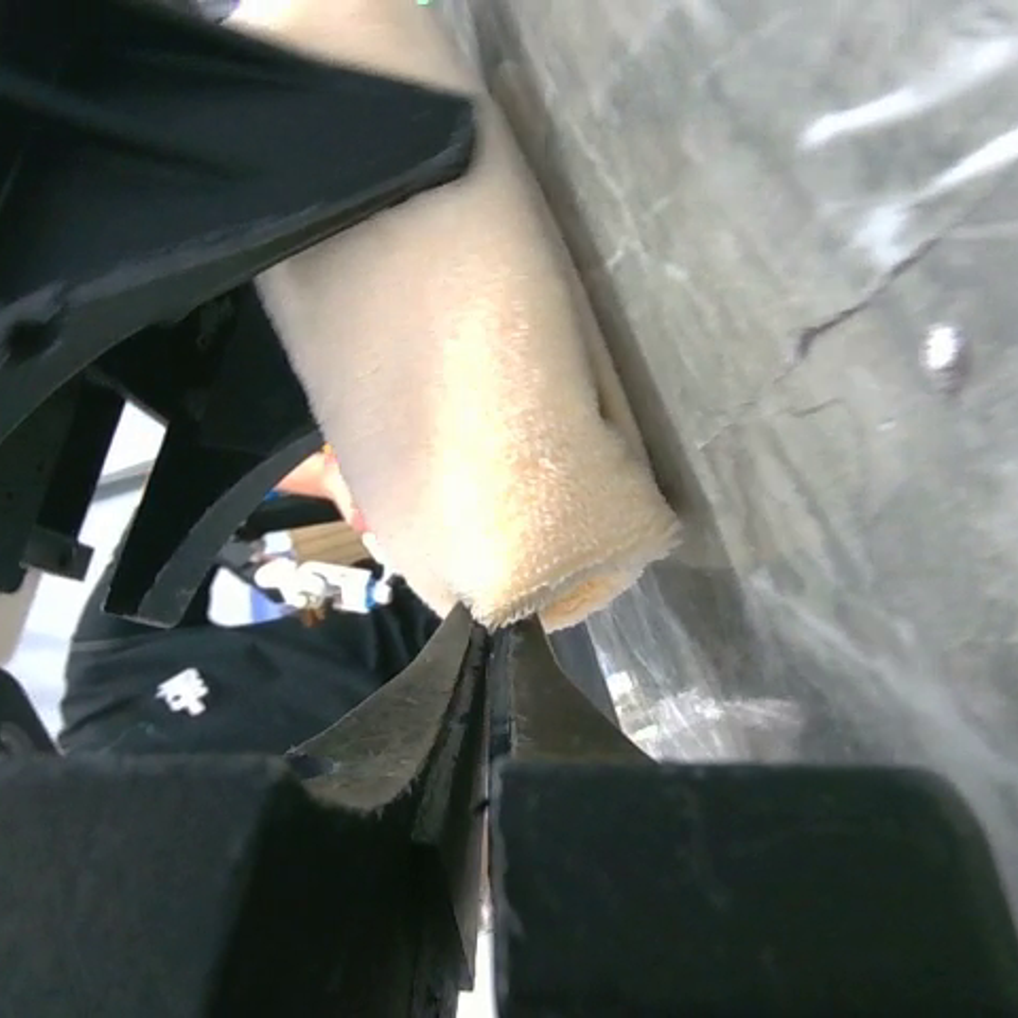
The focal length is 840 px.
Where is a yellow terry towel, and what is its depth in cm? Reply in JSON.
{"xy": [442, 338], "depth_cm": 14.2}
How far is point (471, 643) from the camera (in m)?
0.115
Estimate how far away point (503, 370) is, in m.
0.137
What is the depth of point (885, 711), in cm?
8.9
